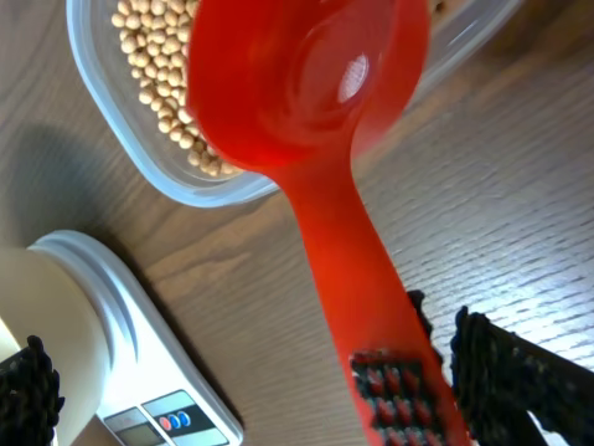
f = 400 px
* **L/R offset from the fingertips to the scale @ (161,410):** Left: 6 centimeters.
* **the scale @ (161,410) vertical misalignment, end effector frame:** Down: 20 centimeters.
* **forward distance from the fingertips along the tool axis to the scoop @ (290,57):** 7 centimeters.
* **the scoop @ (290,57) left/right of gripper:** Right.
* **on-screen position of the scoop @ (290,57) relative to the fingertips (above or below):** Above.
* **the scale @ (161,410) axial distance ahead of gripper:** 16 centimeters.
